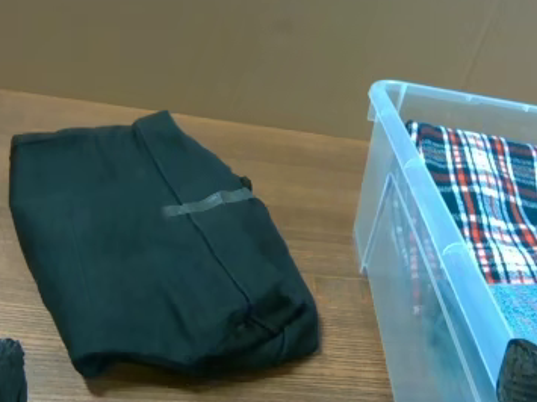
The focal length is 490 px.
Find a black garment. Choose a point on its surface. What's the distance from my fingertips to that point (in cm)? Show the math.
Where the fingertips would meet: pixel (262, 363), depth ≈ 9.5 cm
Black garment: pixel (165, 257), depth ≈ 31.6 cm
Forward = object depth - fingertip depth = 31.6 - 9.5 = 22.1 cm
Right of the fingertips ≈ -6.4 cm
Down from the fingertips ≈ 1.0 cm
Total distance = √(forward² + right² + down²) = √(22.1² + (-6.4)² + 1.0²) = 23.0 cm
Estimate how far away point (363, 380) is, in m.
0.308
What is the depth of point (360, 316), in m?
0.357
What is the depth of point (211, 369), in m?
0.280
